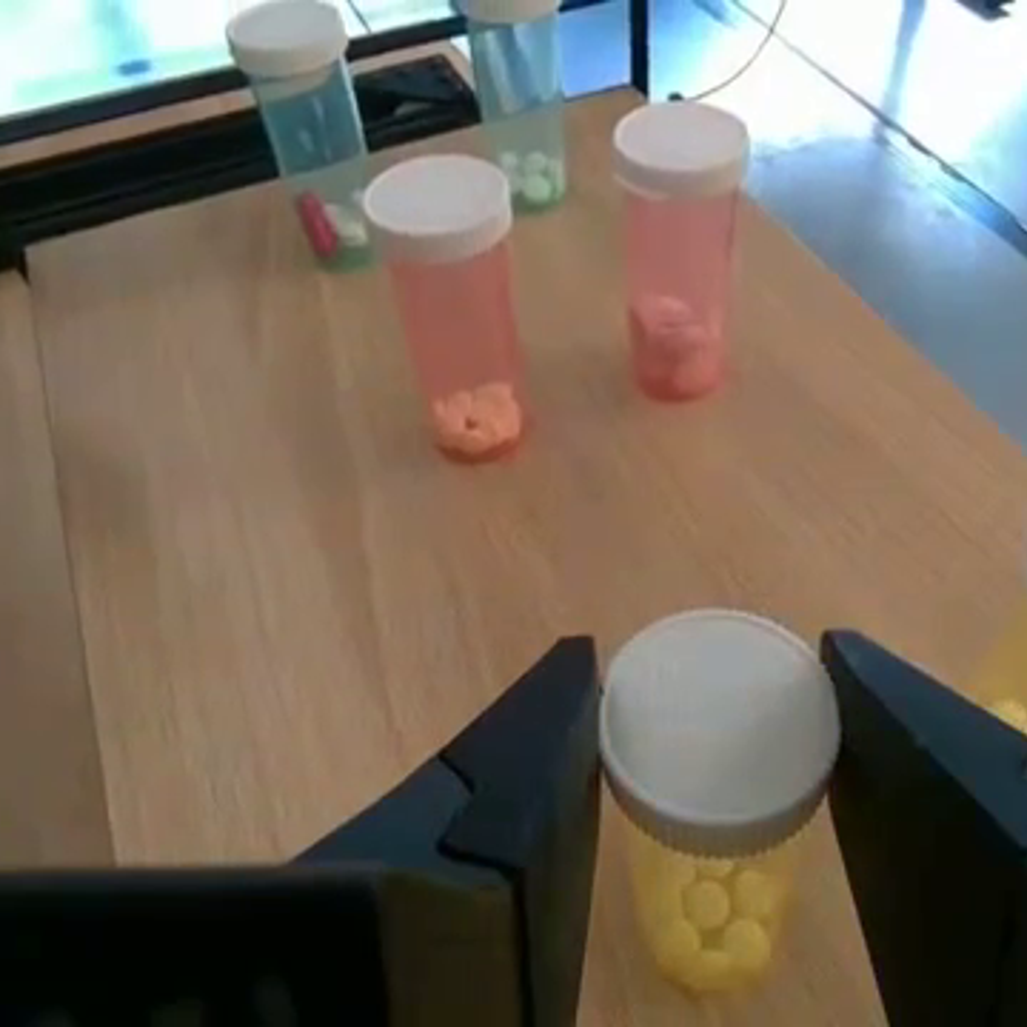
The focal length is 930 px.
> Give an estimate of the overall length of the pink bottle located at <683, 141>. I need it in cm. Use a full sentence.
From one end to the other, the pink bottle located at <683, 141> is roughly 6.5 cm.
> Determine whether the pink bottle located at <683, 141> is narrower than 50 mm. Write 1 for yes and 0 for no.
1
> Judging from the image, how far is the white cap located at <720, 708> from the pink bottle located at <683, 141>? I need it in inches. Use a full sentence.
The real-world distance between the white cap located at <720, 708> and the pink bottle located at <683, 141> is approximately 4.8 in.
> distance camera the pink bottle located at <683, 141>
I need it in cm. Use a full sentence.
The range from the camera to the pink bottle located at <683, 141> is 17.5 cm.
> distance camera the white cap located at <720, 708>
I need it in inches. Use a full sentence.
Relative to the camera, the white cap located at <720, 708> sits at a depth of 3.6 in.
